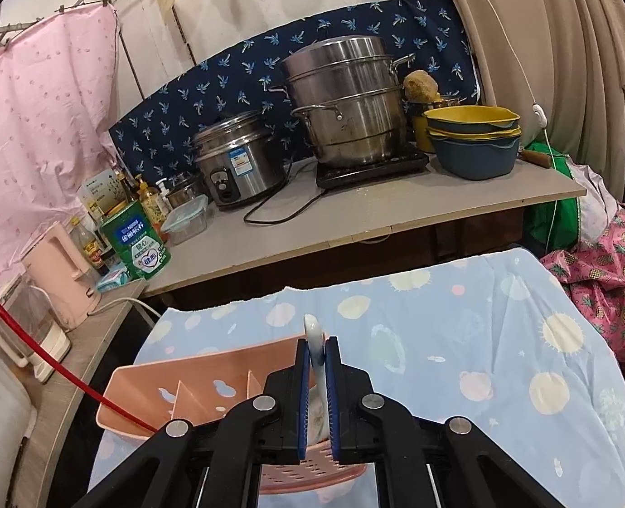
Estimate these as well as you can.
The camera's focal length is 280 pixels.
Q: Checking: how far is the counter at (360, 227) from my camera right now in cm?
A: That's 50.1 centimeters.
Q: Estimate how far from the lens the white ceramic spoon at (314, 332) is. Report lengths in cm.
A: Around 11.7 centimeters.
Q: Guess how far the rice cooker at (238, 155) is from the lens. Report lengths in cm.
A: Approximately 72.0 centimeters.
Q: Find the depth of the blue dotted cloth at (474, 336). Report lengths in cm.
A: Roughly 27.2 centimeters.
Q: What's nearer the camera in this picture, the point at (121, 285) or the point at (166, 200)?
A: The point at (121, 285) is in front.
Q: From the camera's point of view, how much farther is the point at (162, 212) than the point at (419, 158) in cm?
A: Roughly 28.6 centimeters.
